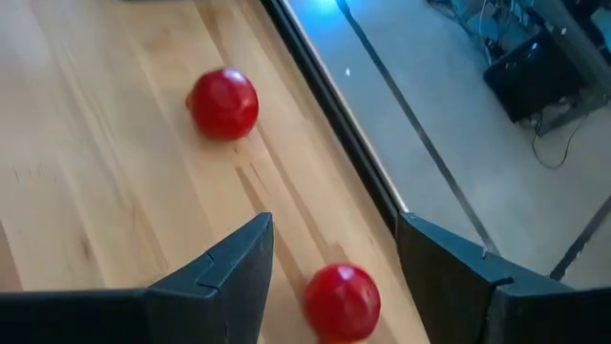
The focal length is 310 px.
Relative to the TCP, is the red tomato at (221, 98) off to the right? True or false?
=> False.
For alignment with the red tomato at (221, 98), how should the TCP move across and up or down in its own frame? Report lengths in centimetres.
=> 9.1 cm left, then 2.0 cm up.
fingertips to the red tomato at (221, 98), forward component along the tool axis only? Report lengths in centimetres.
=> 19.0 cm.
